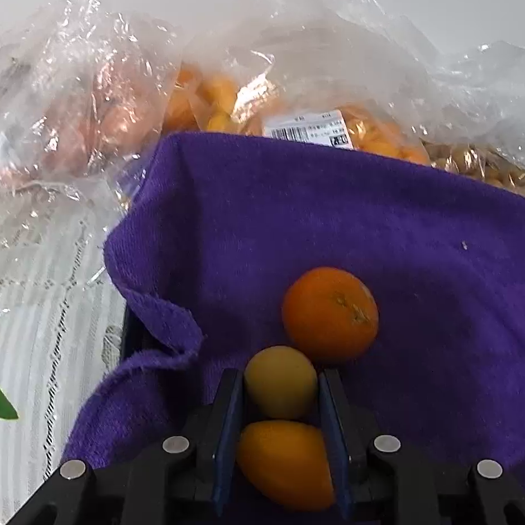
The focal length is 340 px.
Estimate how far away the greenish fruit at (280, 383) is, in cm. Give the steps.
Real size ≈ 2.5 cm
Opposite edges: (280, 345), (280, 419)
Size in pixels = 419 − 345 = 74 px
Distance = focal length × real size ÷ size in pixels = 340 × 2.5 ÷ 74 = 11.5 cm
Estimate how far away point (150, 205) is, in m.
0.137
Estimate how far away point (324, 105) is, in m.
0.214
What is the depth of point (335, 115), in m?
0.216
